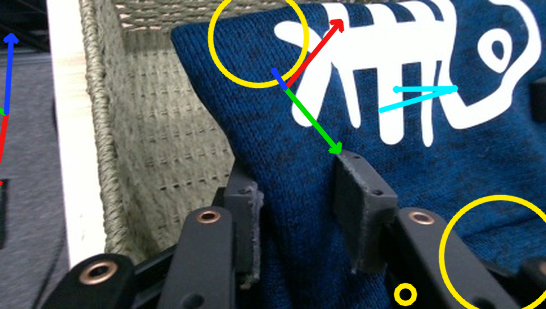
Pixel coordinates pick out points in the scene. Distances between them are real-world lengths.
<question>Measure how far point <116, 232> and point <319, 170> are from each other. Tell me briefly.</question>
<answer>Around 7.1 cm, point to point.</answer>
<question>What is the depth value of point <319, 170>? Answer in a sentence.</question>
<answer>I'd estimate 9.2 cm.</answer>
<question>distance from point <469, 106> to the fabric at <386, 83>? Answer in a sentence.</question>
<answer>The distance is about 6.2 cm.</answer>
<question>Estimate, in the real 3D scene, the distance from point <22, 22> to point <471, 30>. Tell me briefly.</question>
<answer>Looks like 136.7 cm.</answer>
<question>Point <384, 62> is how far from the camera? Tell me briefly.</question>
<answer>11.1 cm.</answer>
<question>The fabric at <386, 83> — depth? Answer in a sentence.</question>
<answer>I'd say 11.3 cm.</answer>
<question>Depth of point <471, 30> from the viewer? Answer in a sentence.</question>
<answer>I'd estimate 13.9 cm.</answer>
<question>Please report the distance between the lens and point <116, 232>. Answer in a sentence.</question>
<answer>The camera is 9.3 cm from point <116, 232>.</answer>
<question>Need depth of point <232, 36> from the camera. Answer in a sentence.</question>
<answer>I'd estimate 8.4 cm.</answer>
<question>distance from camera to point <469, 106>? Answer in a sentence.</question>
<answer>It's about 14.2 cm away.</answer>
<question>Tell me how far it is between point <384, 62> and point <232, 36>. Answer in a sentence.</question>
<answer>They're about 6.3 cm apart.</answer>
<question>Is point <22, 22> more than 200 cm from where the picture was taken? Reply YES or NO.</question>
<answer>NO</answer>
